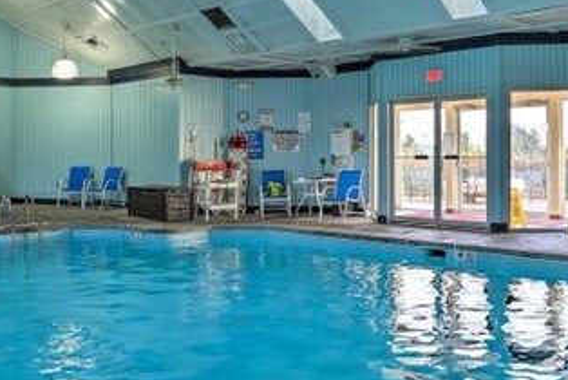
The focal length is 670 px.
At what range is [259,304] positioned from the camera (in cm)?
558

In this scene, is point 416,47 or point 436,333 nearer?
point 436,333

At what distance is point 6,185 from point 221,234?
5514 mm

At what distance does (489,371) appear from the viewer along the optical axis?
3982 mm

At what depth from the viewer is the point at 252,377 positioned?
3.88m

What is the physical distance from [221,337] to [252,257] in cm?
327

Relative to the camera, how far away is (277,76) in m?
11.5

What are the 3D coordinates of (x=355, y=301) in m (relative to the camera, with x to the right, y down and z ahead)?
(0.58, 0.92, 5.69)

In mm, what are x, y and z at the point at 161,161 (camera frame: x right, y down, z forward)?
(-2106, -484, 11357)

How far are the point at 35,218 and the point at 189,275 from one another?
14.4 ft

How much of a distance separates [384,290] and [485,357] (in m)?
1.89

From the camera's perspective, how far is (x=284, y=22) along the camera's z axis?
28.7ft

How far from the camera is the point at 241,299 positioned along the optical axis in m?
5.76

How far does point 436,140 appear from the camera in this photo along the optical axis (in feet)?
31.0

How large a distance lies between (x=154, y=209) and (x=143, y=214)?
0.34 metres

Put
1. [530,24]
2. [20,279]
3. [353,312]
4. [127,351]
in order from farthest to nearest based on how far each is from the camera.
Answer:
[530,24], [20,279], [353,312], [127,351]

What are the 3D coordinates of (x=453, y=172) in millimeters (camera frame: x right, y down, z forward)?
(2837, -303, 11650)

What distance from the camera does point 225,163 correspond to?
10777mm

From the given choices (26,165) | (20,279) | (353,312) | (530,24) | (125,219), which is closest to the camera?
(353,312)

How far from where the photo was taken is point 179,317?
513 cm

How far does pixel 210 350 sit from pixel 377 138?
659 cm

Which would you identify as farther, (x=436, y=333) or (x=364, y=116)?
(x=364, y=116)

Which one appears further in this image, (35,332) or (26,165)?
(26,165)
